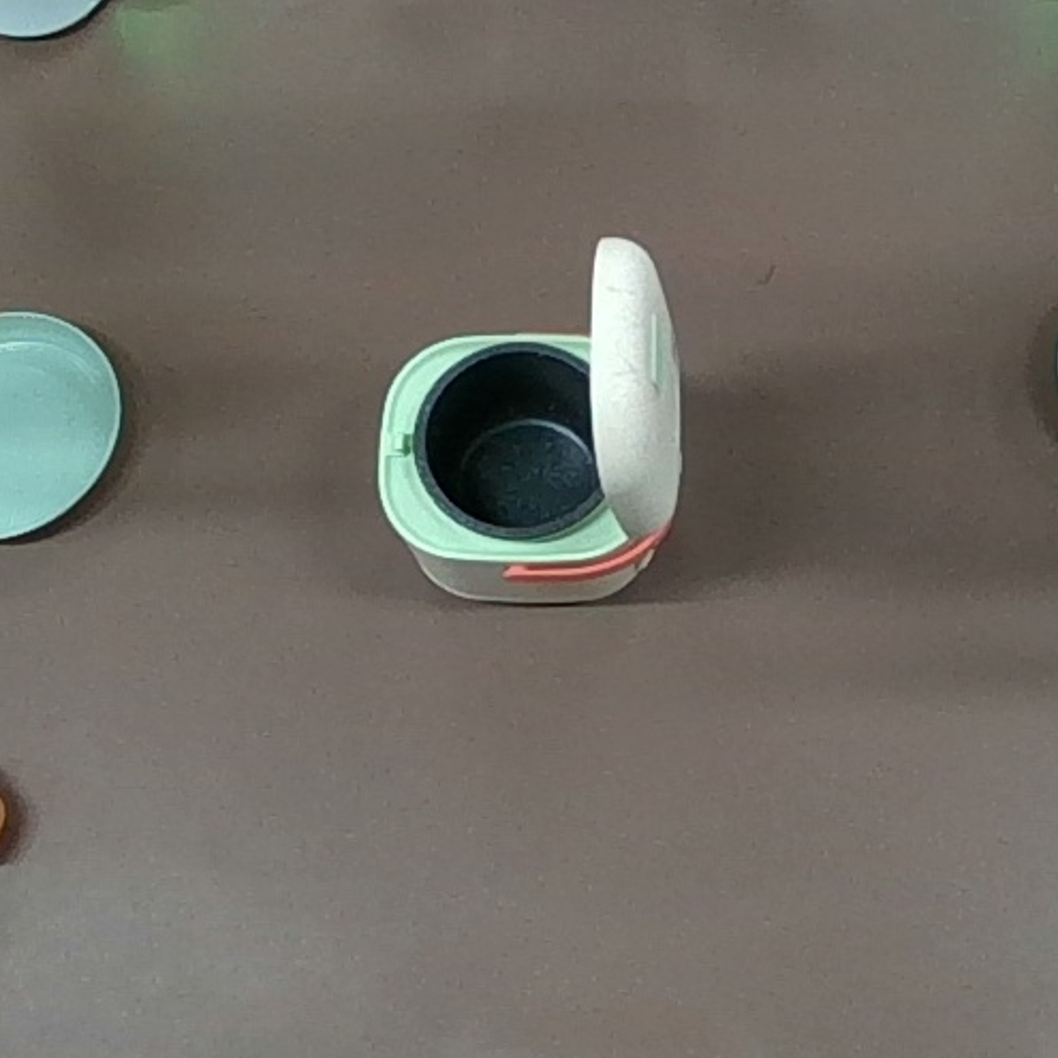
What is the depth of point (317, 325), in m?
1.184
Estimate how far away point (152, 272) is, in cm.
120.7
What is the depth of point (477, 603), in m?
1.098
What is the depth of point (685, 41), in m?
1.269
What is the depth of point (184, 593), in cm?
110.9
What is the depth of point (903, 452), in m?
1.138
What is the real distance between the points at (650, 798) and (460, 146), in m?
0.584
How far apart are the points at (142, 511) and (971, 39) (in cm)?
83.1
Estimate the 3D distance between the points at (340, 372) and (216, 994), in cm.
48.7
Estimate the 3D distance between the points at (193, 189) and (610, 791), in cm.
63.3
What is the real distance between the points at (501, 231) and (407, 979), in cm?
60.6
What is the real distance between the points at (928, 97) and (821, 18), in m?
0.123
